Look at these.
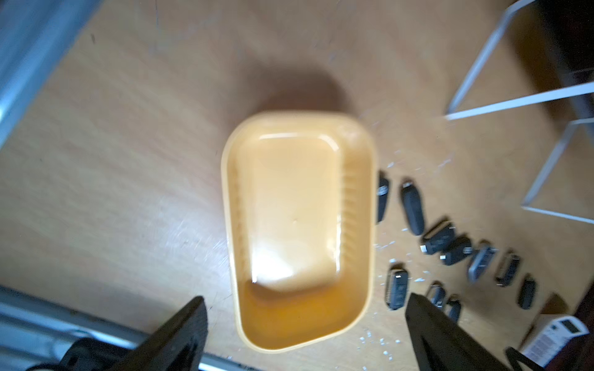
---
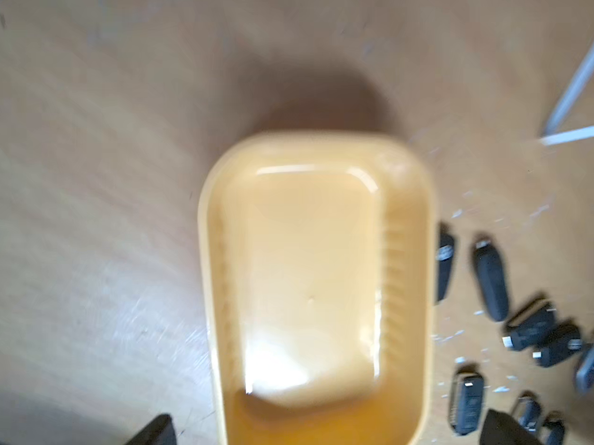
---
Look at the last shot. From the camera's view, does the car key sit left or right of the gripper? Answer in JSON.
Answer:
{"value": "right"}
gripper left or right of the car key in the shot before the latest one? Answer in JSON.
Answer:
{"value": "left"}
